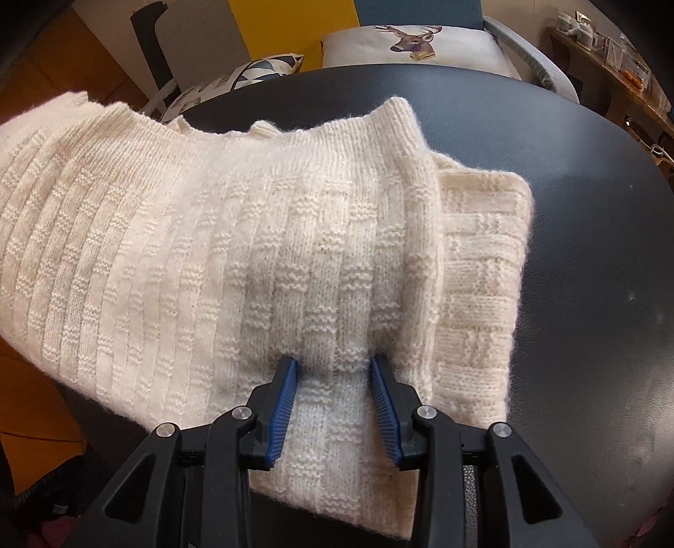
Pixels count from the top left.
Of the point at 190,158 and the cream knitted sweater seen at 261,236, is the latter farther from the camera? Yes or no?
No

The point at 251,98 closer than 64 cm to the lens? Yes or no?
Yes

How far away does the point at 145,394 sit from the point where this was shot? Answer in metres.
Approximately 0.123 m.

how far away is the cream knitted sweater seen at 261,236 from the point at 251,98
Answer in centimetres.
The distance is about 26.5 cm.

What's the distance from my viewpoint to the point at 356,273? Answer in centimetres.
Maybe 11.8 cm.

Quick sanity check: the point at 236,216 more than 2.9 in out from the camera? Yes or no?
Yes

